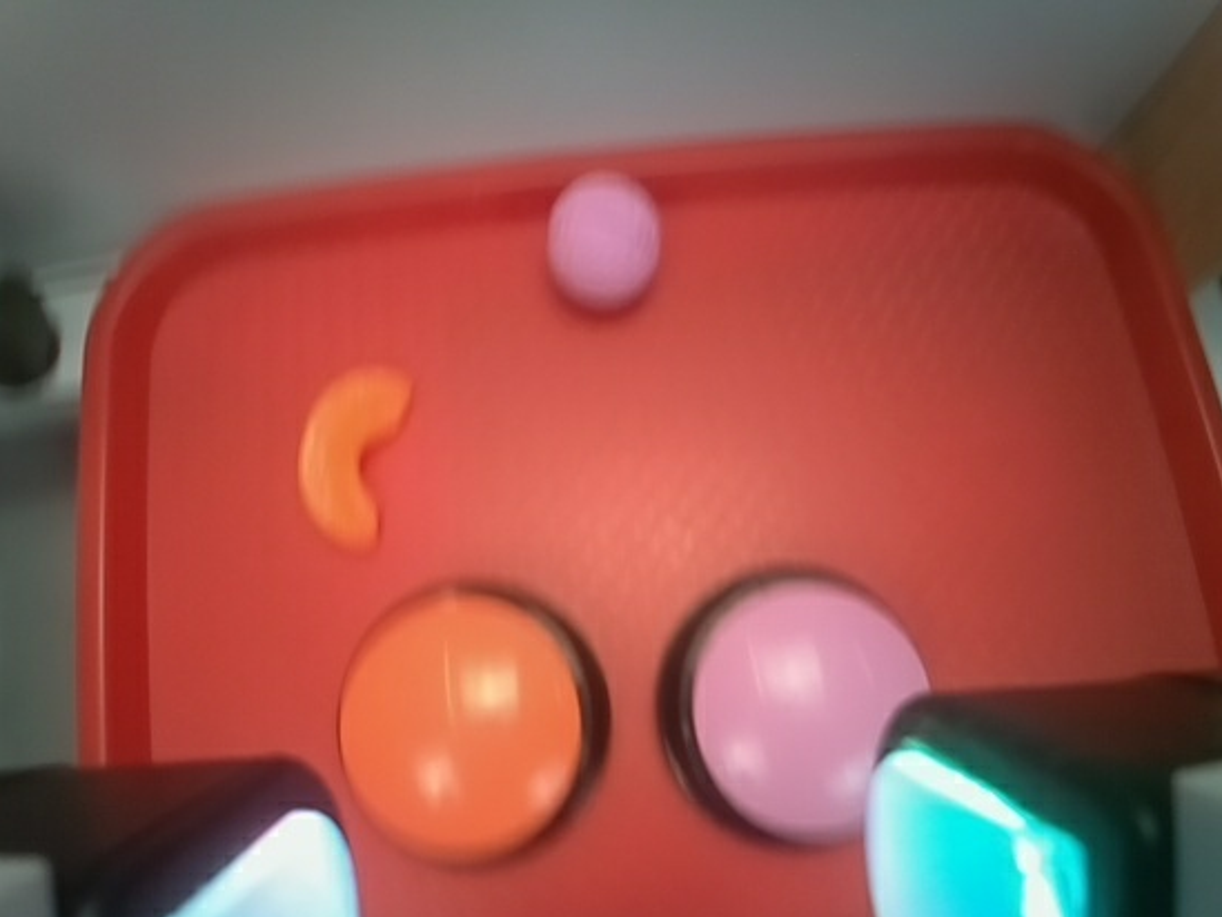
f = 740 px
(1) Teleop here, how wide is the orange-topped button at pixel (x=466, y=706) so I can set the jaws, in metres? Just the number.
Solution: 0.078
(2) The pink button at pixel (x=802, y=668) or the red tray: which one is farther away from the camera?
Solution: red tray
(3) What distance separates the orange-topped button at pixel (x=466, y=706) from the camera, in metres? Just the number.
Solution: 0.225
